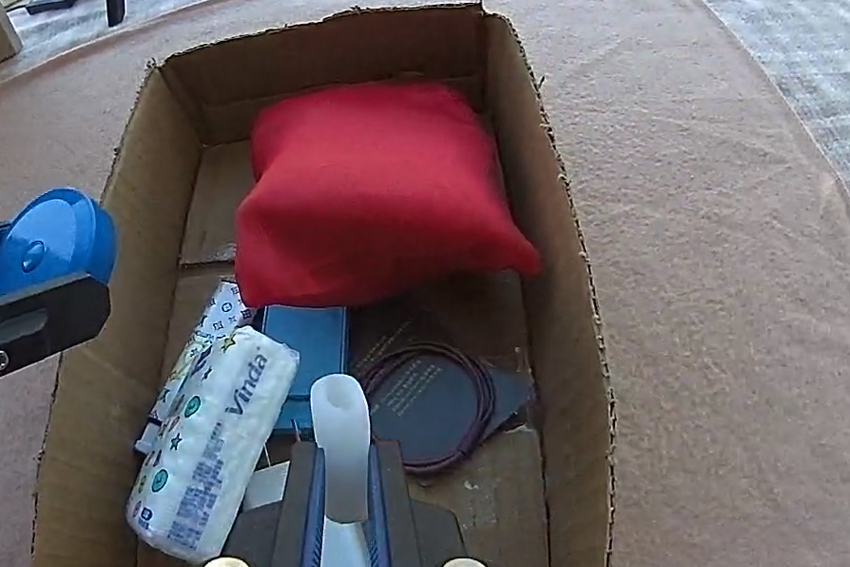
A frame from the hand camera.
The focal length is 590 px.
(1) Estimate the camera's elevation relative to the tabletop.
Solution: It's 8.6 in up.
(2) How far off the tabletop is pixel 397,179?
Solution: Its height is 2.4 in.
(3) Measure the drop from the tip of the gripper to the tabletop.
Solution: I'd estimate 3.5 in.
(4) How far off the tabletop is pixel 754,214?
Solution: Its height is 0.0 in.
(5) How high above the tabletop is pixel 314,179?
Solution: Its height is 2.5 in.
